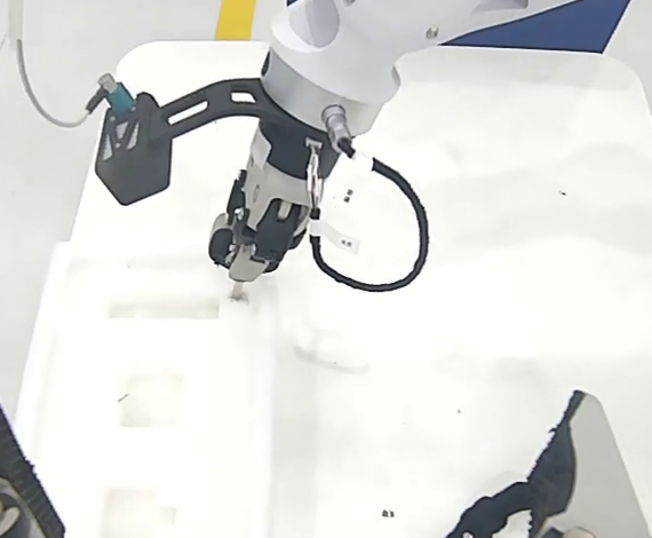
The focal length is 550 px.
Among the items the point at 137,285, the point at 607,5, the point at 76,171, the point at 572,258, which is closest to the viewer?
the point at 137,285

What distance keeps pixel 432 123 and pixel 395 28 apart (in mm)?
363

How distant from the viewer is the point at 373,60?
11.78 inches

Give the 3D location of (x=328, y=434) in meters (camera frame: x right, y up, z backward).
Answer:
(0.003, -0.134, -0.435)

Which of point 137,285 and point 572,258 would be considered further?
point 572,258

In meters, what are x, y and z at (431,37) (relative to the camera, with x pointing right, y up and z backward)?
(0.050, 0.110, -0.288)

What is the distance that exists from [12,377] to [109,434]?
83.5 cm

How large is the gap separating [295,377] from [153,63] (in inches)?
16.78

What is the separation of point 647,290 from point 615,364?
8.9cm

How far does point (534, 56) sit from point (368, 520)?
1.848 feet

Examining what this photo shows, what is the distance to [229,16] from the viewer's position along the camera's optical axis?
66.32 inches

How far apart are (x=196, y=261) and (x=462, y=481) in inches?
11.34

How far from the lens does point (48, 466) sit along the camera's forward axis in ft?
1.226

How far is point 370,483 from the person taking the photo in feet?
1.359

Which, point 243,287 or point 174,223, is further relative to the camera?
point 174,223

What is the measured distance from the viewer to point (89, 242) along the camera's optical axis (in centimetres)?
53.0

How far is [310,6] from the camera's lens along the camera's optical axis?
1.052 feet

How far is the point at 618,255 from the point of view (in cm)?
54.3

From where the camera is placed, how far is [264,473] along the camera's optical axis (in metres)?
0.375

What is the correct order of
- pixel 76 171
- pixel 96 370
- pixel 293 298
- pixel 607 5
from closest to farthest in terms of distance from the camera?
1. pixel 96 370
2. pixel 293 298
3. pixel 607 5
4. pixel 76 171

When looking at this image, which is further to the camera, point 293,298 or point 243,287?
point 293,298

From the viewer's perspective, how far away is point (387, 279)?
0.520 m

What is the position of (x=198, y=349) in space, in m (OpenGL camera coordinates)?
(-0.104, -0.065, -0.439)
